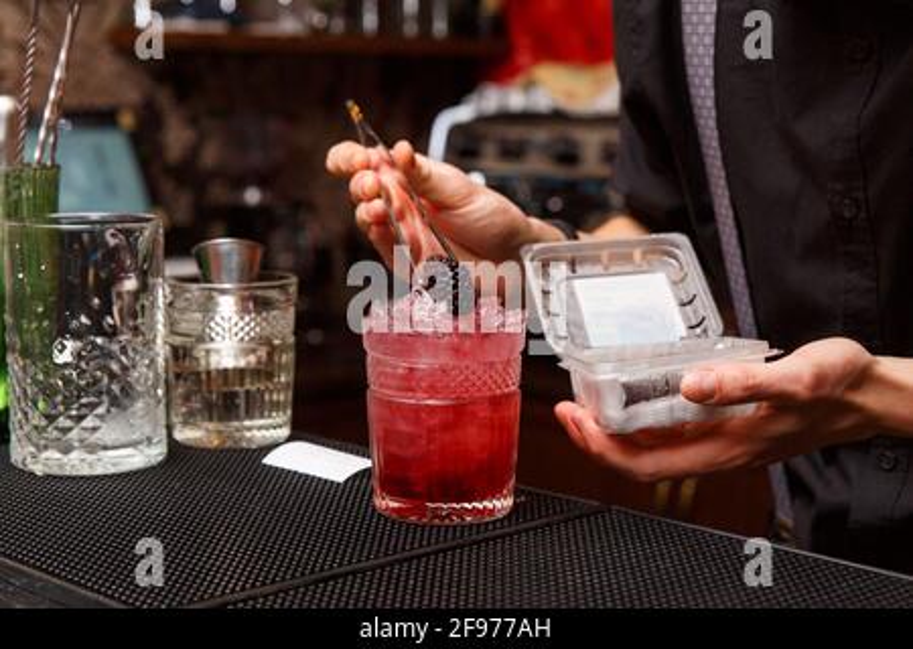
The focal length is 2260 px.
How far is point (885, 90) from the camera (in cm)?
130.7
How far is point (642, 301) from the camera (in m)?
1.240
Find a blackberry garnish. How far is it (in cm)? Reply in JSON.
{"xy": [449, 282], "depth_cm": 113.1}
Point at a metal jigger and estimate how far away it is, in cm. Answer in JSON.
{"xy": [230, 303], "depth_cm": 127.4}
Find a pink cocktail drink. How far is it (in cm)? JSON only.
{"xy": [445, 416], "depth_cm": 112.9}
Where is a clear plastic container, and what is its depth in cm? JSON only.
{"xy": [634, 327], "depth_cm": 122.8}
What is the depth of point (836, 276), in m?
1.359
